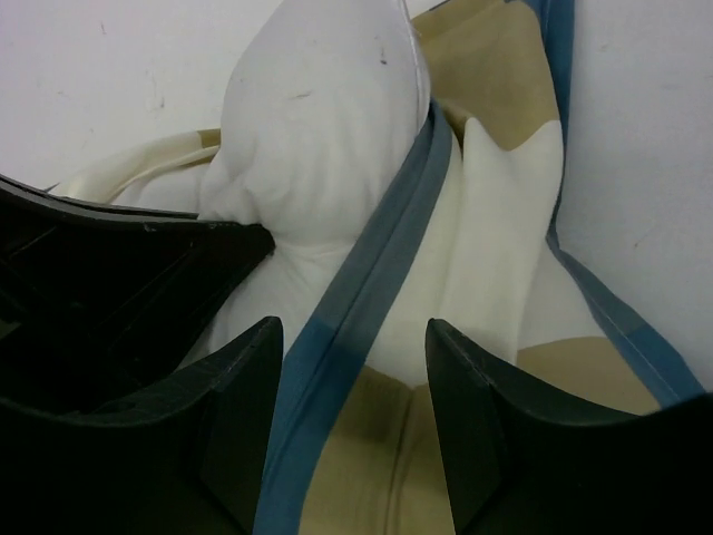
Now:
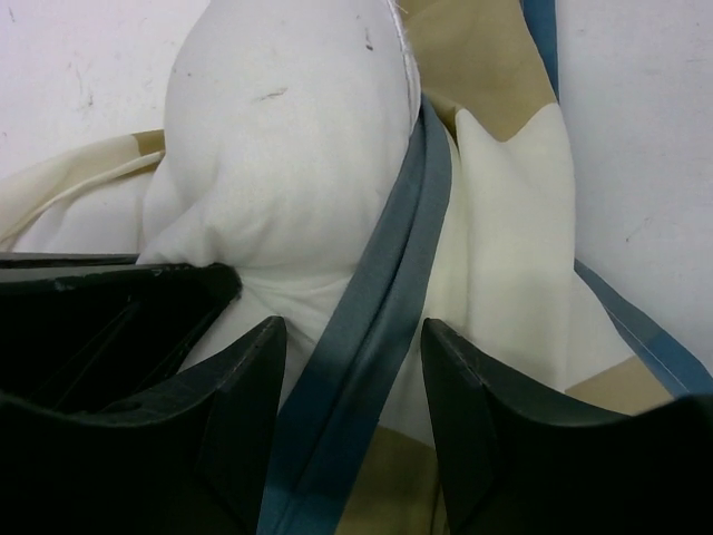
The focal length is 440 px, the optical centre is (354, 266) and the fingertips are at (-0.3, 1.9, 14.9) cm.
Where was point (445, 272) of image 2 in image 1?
[434, 243]
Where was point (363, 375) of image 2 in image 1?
[353, 323]
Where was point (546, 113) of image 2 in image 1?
[548, 128]
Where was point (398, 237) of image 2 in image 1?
[395, 215]
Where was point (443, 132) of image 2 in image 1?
[449, 135]
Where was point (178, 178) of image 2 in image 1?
[228, 162]
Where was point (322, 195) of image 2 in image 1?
[332, 176]
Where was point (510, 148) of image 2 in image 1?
[512, 156]
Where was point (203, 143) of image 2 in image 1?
[246, 131]
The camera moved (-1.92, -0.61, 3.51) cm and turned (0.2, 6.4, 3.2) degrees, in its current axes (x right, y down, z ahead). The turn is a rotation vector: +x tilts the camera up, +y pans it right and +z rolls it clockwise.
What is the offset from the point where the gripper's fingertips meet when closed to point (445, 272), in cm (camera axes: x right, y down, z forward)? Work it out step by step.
Same point in image 1: (434, 243)
Lens distortion: small
Without the rotation = (434, 243) rotated by (-0.2, -6.4, -3.2) degrees = (383, 242)
Disparity in x = 383 - 445 = -62 px
Pixels from centre = 383 - 354 = 29 px
Depth = (focal length * move right - pixels from centre * move ahead) / disparity = (440 * (-1.92) - 29 * 3.51) / (-62) = (-844.8 - 101.79) / (-62) = -946.59 / (-62) = 15.3 cm
Right of the camera = (x - centre x) * depth / focal length = (445 - 354) * 15.3 / 440 = 3.2 cm
Down from the camera = (y - centre y) * depth / focal length = (272 - 266) * 15.3 / 440 = 0.2 cm
Offset = (right, down, depth) - fingertips = (3.2, 0.2, 15.3) - (-0.3, 1.9, 14.9) = (3.5, -1.7, 0.4) cm
Between the fingers? maybe
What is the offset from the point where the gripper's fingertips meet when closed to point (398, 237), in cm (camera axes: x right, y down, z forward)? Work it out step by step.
Same point in image 1: (395, 215)
Lens distortion: small
Without the rotation = (395, 215) rotated by (-0.2, -6.4, -3.2) degrees = (343, 216)
Disparity in x = 343 - 398 = -55 px
Pixels from centre = 343 - 354 = -11 px
Depth = (focal length * move right - pixels from centre * move ahead) / disparity = (440 * (-1.92) - (-11) * 3.51) / (-55) = (-844.8 - (-38.61)) / (-55) = -806.19 / (-55) = 14.7 cm
Right of the camera = (x - centre x) * depth / focal length = (398 - 354) * 14.7 / 440 = 1.5 cm
Down from the camera = (y - centre y) * depth / focal length = (237 - 266) * 14.7 / 440 = -1.0 cm
Offset = (right, down, depth) - fingertips = (1.5, -1.0, 14.7) - (-0.3, 1.9, 14.9) = (1.8, -2.9, -0.2) cm
Between the fingers? no
